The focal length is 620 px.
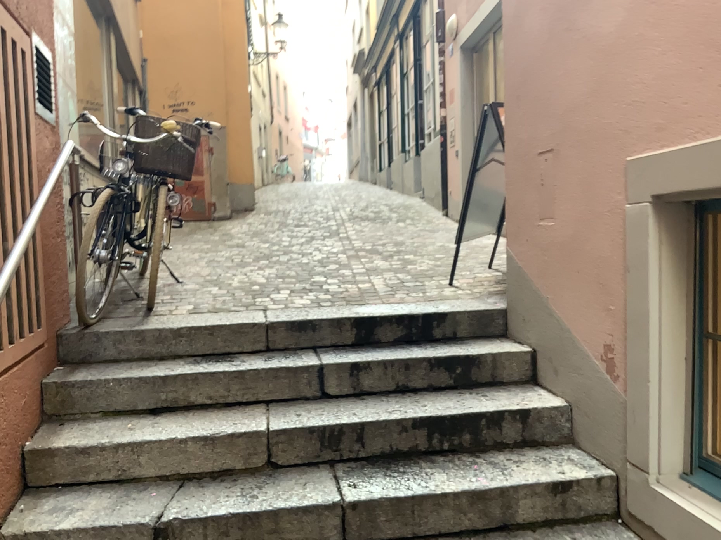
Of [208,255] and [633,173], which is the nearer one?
[633,173]

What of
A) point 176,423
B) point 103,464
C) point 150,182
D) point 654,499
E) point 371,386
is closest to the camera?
point 654,499

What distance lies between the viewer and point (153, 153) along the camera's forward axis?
334cm

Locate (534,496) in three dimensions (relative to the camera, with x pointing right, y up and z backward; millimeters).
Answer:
(621, -809, -2233)

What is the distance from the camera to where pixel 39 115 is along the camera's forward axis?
2.67 metres

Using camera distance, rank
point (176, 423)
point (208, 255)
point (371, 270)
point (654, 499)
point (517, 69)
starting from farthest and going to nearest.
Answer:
point (208, 255), point (371, 270), point (517, 69), point (176, 423), point (654, 499)

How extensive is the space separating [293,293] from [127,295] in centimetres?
99

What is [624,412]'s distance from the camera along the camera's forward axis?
7.15 ft

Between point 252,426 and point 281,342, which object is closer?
point 252,426

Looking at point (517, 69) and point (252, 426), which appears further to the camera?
point (517, 69)

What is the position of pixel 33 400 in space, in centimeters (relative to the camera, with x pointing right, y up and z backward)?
(-127, -51, -241)

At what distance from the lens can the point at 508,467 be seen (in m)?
2.36

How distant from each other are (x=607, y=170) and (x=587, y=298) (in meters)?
0.50

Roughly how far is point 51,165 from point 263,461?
1617 millimetres

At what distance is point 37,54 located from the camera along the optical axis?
269 centimetres

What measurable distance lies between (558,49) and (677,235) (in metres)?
1.01

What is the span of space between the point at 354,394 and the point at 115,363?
3.67ft

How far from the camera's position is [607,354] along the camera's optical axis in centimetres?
230

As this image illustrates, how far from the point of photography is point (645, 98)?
79.3 inches

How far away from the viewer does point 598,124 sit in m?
2.29

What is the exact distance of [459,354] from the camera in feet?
9.57

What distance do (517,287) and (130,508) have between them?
6.62ft

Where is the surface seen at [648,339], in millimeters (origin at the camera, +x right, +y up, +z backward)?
(951, -230, -2072)
